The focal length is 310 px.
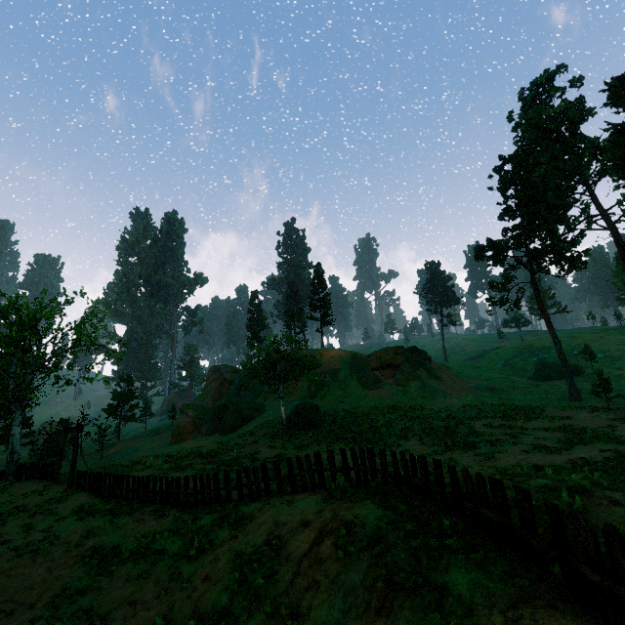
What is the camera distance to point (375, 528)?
7.05m

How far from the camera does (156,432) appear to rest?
182 ft

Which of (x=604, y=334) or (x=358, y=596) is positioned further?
(x=604, y=334)

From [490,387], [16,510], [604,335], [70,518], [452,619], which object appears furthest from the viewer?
[604,335]

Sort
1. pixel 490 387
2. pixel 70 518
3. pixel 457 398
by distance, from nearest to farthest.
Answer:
1. pixel 70 518
2. pixel 457 398
3. pixel 490 387

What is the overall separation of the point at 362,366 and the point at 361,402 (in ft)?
25.8

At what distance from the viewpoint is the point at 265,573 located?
803 centimetres

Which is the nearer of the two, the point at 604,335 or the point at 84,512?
the point at 84,512

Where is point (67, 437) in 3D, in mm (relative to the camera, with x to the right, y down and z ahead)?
(-17723, 9092, 22641)

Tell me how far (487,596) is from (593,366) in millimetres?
56144

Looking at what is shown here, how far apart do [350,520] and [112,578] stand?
9227mm

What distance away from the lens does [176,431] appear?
42812 millimetres

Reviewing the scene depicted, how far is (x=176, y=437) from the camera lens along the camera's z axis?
140ft

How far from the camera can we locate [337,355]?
49938 mm

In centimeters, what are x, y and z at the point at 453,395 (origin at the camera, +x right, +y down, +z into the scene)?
(1737, 1016, 3847)

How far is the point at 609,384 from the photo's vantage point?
86.4 ft

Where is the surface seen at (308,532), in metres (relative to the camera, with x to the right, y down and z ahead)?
(-0.12, 5.88, 8.34)

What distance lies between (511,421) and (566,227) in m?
22.1

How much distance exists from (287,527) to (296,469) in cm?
1074

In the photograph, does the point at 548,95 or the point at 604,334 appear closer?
the point at 548,95

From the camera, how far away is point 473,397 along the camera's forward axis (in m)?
36.9

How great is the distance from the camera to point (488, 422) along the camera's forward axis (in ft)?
92.4

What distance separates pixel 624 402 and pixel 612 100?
30771 millimetres
